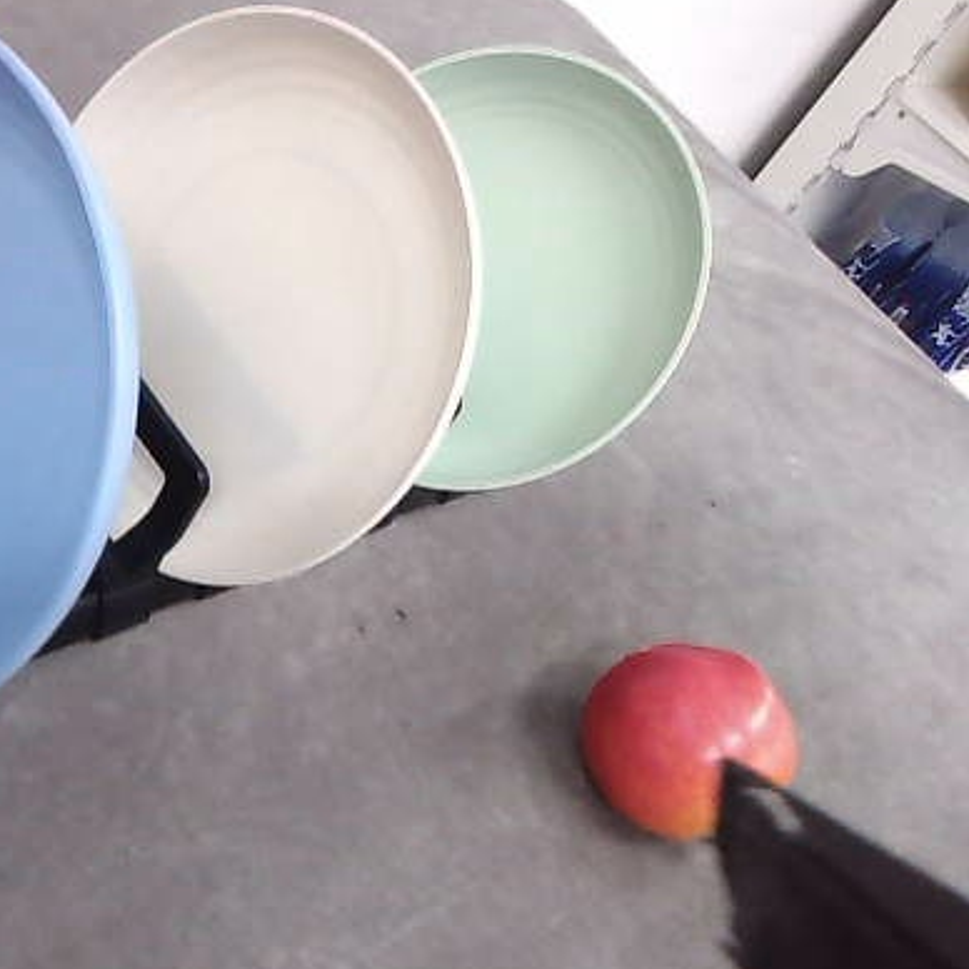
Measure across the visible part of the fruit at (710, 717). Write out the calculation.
True size: about 8.2 cm
Endpoints: (600, 790), (771, 678)
Apparent size = sqrt((771 - 600)^2 + (790 - 678)^2) = 204 px
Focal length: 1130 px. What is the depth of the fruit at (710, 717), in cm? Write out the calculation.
Distance = focal length * true size / apparent size = 1130 * 8.2 / 204 = 45.4 cm
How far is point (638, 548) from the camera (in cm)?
60.2
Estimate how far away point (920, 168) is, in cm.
148.1
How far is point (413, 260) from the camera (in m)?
0.396
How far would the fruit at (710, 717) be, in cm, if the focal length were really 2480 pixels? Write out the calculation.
Distance = focal length * true size / apparent size = 2480 * 8.2 / 204 = 99.7 cm
